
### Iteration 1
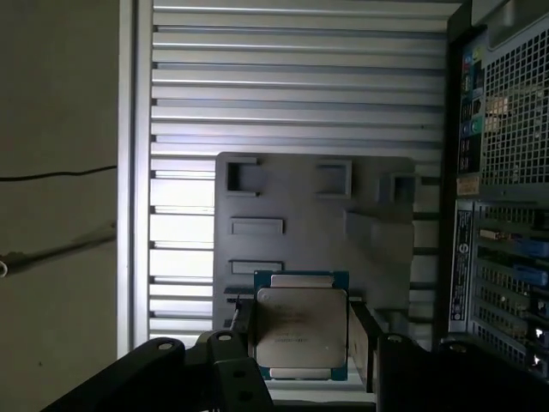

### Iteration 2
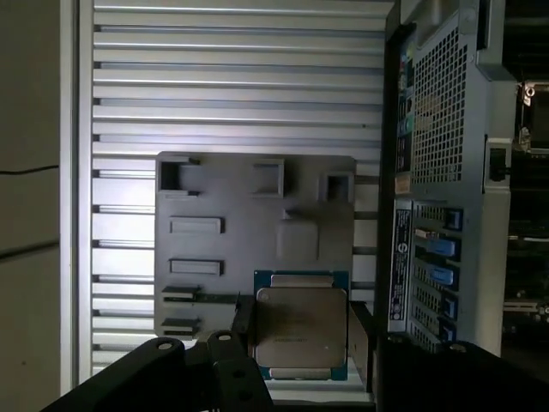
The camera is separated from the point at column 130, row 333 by 15.2 in.
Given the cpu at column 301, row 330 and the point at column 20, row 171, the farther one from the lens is the point at column 20, row 171.
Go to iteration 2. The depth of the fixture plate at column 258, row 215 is 14.6 in.
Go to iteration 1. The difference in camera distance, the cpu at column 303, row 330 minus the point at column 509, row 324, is -5.5 in.
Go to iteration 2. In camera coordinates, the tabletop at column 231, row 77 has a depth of 14.6 in.
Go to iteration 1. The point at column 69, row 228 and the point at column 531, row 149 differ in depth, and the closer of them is the point at column 531, row 149.
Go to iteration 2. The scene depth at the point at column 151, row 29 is 14.5 in.
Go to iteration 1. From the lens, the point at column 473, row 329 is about 13.8 in away.
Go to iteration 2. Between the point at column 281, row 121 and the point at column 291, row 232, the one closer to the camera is the point at column 291, row 232.
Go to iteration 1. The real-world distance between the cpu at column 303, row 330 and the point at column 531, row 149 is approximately 9.1 in.
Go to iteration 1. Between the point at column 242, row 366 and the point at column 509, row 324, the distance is 12.0 in.
